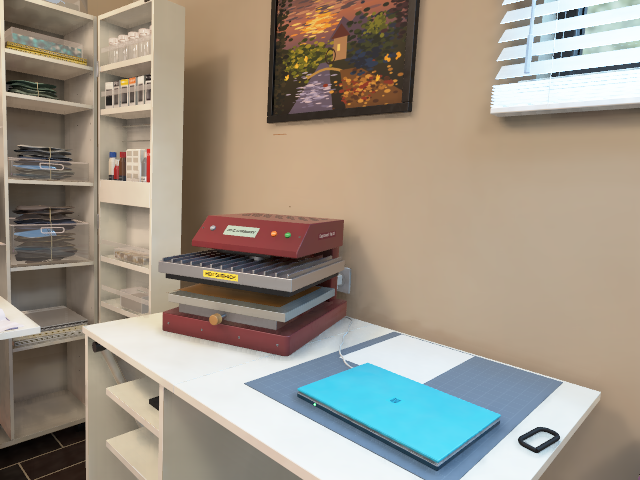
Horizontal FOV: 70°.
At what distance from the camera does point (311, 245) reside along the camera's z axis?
1195 mm

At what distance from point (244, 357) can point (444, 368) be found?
1.499 feet

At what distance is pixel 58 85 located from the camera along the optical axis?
6.624 ft

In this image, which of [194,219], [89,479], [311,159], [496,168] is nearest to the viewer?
[496,168]

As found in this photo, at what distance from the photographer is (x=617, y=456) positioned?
99.2cm

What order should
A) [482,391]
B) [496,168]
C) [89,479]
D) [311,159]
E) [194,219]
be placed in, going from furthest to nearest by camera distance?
[194,219] > [311,159] > [89,479] > [496,168] > [482,391]

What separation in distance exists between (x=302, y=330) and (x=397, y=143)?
0.609m

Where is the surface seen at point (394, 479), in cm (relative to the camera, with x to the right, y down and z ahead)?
(10.3, 33.2, 63.4)

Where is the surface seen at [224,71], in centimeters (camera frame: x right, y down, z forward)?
(-39.4, -69.5, 188.6)

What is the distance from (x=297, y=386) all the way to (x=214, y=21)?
162.3 centimetres

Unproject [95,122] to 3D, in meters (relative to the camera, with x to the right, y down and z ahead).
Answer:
(-0.903, -0.473, 1.840)

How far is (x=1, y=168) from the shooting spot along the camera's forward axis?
165.9cm

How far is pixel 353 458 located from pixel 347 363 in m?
0.365

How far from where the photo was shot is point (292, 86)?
160.3 centimetres

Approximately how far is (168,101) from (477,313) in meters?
1.249

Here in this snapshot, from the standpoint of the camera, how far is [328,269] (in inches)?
48.59

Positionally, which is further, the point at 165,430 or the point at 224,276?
the point at 224,276

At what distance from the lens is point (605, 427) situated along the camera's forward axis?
1.005 m

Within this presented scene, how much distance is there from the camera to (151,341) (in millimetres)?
1119

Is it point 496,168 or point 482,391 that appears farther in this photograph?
point 496,168

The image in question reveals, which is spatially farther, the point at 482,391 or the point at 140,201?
the point at 140,201

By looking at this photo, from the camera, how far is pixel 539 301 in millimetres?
1086

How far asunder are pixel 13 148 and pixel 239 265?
4.683 ft
